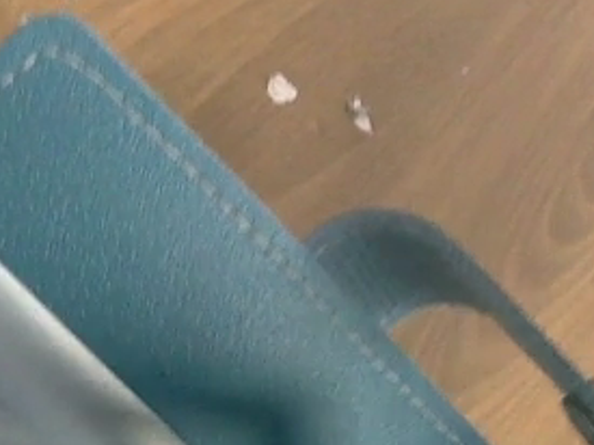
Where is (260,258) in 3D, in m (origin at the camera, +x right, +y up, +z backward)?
(-0.004, -0.004, -0.095)

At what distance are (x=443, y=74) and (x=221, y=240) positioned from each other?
4.78 inches

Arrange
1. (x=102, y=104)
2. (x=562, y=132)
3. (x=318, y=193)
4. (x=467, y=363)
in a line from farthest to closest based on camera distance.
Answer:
(x=562, y=132), (x=467, y=363), (x=318, y=193), (x=102, y=104)

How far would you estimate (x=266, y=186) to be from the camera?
15.6cm

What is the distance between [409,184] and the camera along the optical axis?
18.4 cm

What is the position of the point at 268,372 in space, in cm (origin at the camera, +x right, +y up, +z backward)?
(-0.3, -1.7, -9.7)

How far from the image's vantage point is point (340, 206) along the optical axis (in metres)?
0.168

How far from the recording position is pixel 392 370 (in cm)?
11.1

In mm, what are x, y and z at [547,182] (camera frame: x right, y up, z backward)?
(65, 10, -223)

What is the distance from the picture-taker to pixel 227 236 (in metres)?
0.093

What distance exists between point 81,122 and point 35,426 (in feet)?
0.106

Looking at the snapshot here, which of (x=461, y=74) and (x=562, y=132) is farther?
(x=562, y=132)

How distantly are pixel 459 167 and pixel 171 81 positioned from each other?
8.0 centimetres

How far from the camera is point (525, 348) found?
7.67 inches

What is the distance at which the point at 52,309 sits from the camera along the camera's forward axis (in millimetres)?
85

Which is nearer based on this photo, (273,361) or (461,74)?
(273,361)

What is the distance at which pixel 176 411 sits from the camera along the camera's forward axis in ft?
0.299

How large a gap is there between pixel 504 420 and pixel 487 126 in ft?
0.231

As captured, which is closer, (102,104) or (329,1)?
(102,104)

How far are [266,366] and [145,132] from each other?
0.030 metres

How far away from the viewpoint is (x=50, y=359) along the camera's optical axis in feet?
0.280

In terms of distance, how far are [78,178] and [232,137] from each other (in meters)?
0.067

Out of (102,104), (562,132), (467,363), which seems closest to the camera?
(102,104)
